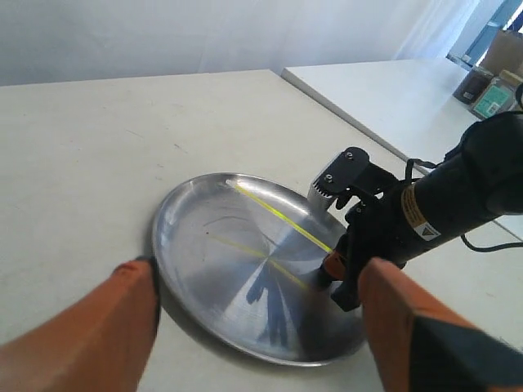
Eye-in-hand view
**Question:** Check: the plate @ [242, 244] lies to the left of the end effector?
**Answer:** Yes.

**Question:** distance camera the plate @ [242, 244]
**Answer:** 47.0 cm.

